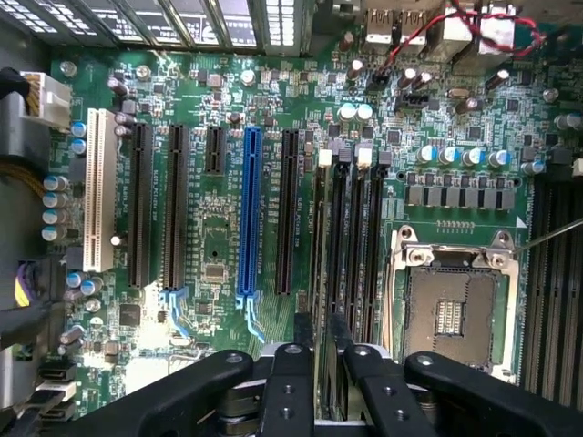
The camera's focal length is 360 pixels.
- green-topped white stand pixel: Can't see any green-topped white stand
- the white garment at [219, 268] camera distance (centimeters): White garment not visible
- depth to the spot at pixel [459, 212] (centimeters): 20
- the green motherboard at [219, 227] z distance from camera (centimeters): 20
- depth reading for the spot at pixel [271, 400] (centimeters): 8
